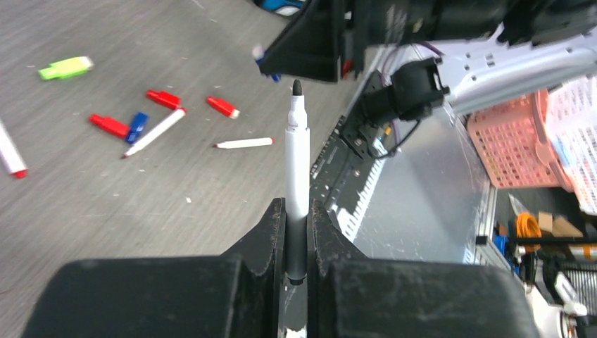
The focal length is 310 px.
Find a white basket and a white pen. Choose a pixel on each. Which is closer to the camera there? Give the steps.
White basket: at (571, 121), depth ~ 67.4 cm
White pen: at (179, 113), depth ~ 34.3 cm
Depths: 34.3 < 67.4
Closer to the camera: white pen
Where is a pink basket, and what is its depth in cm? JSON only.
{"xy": [504, 127], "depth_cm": 76.4}
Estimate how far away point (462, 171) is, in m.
0.785
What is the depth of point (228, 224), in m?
0.364
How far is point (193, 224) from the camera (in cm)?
33.8
